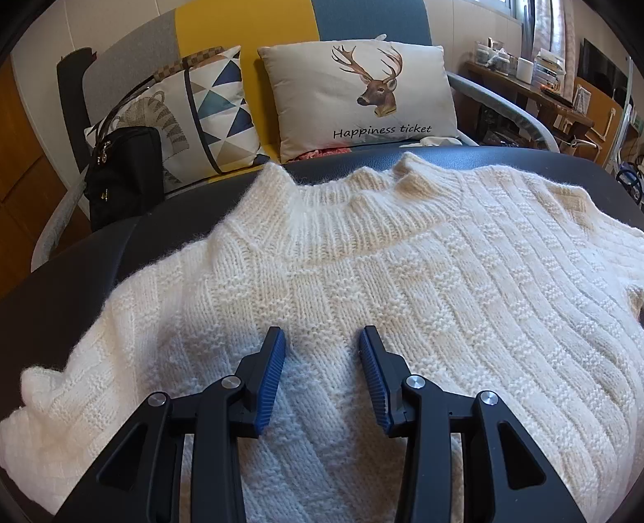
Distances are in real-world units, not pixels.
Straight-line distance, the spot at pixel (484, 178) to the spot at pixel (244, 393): 22.6cm.
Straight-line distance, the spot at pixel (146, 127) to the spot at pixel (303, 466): 63.9cm.
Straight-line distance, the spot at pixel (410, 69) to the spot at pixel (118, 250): 70.9cm.
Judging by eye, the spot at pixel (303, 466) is 8.1cm from the camera.
